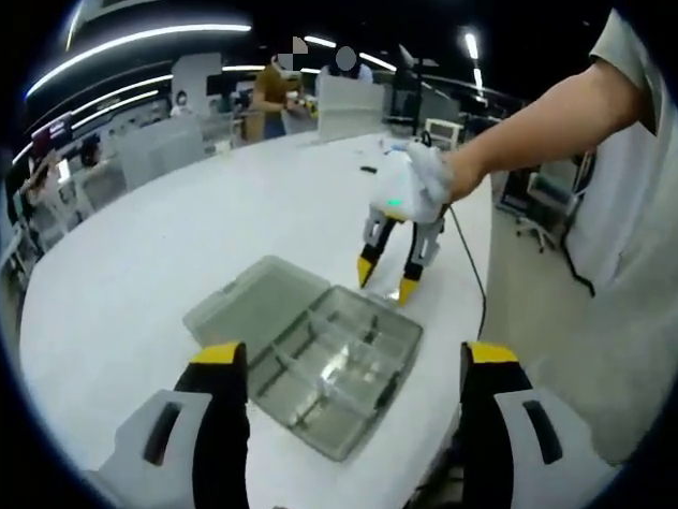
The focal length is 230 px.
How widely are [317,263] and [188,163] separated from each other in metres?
1.017

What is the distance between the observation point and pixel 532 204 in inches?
81.95

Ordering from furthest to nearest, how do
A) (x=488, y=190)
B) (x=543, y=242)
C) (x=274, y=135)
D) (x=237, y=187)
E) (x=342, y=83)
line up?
(x=543, y=242) > (x=274, y=135) > (x=342, y=83) > (x=488, y=190) > (x=237, y=187)

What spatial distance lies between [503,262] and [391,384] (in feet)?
6.617

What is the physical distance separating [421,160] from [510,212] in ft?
10.309

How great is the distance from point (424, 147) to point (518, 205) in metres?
3.179

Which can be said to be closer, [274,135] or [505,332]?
[505,332]

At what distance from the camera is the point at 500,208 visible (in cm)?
246.7

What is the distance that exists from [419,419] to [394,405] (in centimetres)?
3.3

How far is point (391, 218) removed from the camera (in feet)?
0.908

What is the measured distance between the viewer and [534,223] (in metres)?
2.020

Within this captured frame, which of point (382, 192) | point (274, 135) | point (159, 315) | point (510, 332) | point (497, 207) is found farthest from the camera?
point (497, 207)

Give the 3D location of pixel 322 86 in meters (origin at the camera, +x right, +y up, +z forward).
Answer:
(-0.092, 0.821, 0.897)

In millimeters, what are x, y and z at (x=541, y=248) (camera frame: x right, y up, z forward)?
(2248, 43, 1795)

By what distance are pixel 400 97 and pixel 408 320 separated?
210.0 centimetres

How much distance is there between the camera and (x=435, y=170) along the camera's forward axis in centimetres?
17.0

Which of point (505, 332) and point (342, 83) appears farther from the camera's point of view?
point (505, 332)

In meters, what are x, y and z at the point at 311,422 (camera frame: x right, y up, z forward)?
(-0.029, -0.167, 0.180)

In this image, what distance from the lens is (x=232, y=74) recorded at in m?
2.742

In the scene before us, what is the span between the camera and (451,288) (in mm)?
329

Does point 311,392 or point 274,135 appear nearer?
point 311,392

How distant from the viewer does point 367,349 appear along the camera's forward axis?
205mm

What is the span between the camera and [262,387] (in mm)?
205
